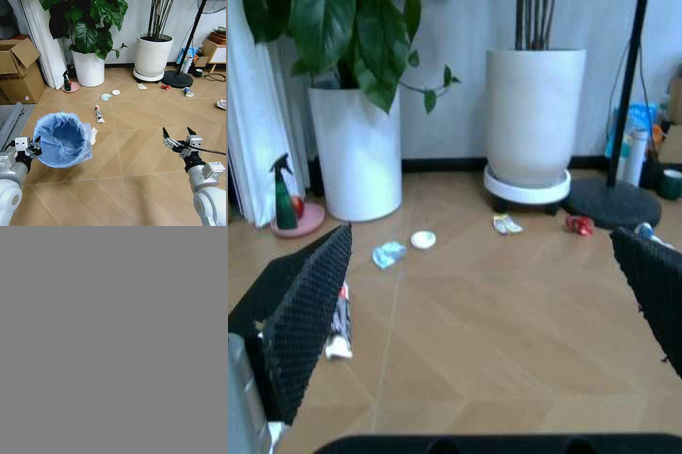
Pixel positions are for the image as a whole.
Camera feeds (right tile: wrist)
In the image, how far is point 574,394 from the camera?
27.20 inches

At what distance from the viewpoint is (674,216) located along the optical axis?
52.69 inches

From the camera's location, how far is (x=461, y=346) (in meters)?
0.793

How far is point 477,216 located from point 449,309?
1.697 feet

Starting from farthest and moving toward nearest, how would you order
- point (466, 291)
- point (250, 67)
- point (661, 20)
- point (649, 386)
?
point (661, 20)
point (250, 67)
point (466, 291)
point (649, 386)

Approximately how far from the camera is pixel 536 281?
1001 millimetres

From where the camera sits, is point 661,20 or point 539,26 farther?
point 661,20

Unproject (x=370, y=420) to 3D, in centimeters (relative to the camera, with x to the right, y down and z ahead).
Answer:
(-18.0, 30.9, 64.1)

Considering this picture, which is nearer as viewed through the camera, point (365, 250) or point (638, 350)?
point (638, 350)

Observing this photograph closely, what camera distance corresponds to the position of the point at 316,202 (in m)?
1.479

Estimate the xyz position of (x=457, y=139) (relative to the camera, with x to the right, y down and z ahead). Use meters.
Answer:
(0.013, -0.375, 1.747)

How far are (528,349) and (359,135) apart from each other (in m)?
0.860

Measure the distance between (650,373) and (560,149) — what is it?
2.348 feet

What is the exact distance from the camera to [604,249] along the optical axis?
114.6 cm

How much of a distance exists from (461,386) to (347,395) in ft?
0.851

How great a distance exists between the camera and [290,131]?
4.318ft

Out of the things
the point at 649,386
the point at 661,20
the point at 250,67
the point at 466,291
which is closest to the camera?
the point at 649,386

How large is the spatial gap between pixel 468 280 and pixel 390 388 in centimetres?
39.2

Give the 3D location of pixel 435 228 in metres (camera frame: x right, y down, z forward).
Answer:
(-0.081, 0.004, 1.266)

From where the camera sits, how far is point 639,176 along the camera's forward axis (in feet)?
5.091

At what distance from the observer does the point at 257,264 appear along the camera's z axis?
1065 mm

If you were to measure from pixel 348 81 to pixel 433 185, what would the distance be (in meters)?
0.587

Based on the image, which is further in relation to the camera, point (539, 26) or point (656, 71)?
point (656, 71)
